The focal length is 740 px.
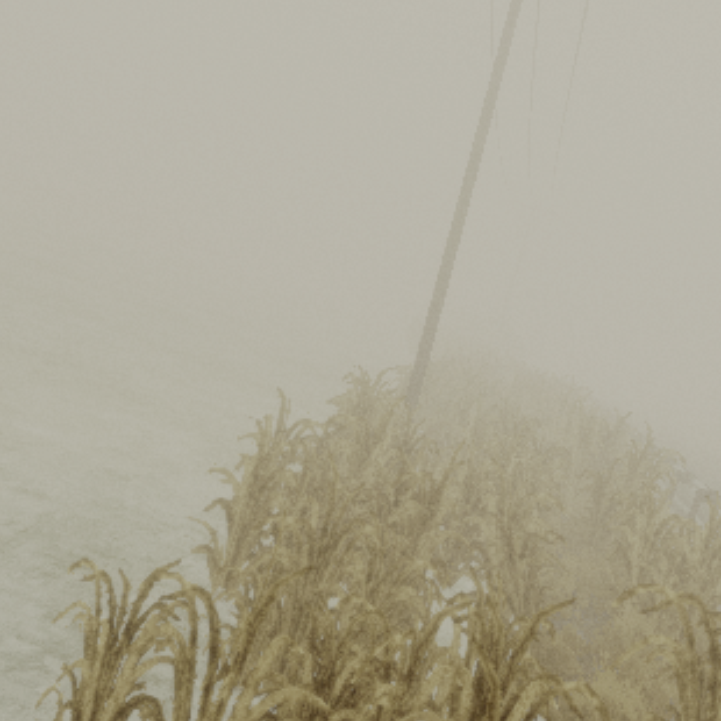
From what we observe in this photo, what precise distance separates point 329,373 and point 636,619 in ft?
54.5

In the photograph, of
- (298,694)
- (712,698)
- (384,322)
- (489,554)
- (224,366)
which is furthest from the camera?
(384,322)

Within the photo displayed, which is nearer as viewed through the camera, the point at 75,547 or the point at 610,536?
the point at 75,547

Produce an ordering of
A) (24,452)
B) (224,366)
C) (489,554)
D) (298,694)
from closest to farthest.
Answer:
(298,694) → (489,554) → (24,452) → (224,366)

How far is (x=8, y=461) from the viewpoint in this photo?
8793 millimetres

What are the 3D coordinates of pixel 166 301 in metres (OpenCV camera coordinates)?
(-7.50, -2.38, 28.91)

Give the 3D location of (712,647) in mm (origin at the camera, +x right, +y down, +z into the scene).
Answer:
(1989, 1602, 4291)

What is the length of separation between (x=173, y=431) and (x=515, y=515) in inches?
247

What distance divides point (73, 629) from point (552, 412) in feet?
45.9

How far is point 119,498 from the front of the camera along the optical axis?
877 cm

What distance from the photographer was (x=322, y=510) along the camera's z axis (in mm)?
6986

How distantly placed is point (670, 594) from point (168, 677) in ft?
12.0

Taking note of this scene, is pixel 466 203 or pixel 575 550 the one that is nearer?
pixel 575 550

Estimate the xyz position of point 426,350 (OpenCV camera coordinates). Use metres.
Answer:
(1.38, -0.26, 15.37)

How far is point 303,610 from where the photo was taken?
5.56 metres

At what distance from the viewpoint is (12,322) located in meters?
16.5

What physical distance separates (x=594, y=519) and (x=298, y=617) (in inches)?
258

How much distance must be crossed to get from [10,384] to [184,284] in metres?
28.2

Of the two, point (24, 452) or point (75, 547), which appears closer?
point (75, 547)

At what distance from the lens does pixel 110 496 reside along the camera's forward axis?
8.75 m
